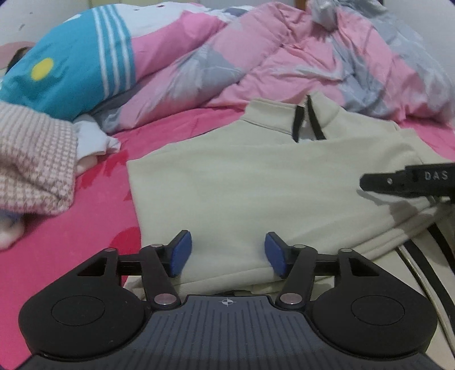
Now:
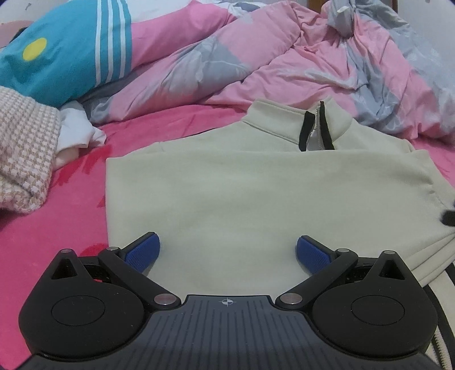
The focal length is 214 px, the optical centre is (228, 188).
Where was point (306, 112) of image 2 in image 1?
[297, 106]
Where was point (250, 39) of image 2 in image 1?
[241, 43]
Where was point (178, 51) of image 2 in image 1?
[177, 61]
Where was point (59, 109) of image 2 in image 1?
[72, 122]
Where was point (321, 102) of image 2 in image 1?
[308, 96]
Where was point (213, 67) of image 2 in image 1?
[210, 73]
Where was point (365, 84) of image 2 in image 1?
[352, 74]
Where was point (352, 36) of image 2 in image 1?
[336, 29]
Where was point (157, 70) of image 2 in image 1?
[160, 80]
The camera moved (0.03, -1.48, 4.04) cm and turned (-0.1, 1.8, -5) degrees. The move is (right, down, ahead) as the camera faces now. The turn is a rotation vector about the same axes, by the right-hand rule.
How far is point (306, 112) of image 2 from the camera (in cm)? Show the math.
In image 1: (297, 106)
Lens distortion: too large to triangulate
Estimated depth ~ 26.2 cm
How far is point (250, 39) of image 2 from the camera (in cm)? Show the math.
In image 1: (241, 43)
Lens distortion: too large to triangulate
Estimated depth ~ 39.6 cm
